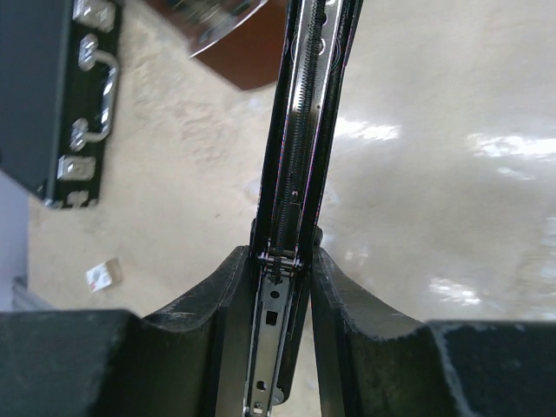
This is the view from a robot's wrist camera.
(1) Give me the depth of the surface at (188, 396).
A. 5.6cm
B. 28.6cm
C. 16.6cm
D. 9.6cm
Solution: A.
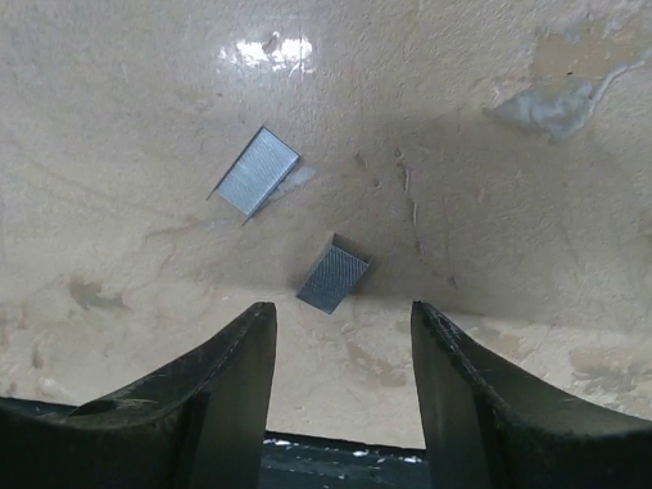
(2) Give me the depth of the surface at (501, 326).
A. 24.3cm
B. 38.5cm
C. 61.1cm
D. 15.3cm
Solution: D.
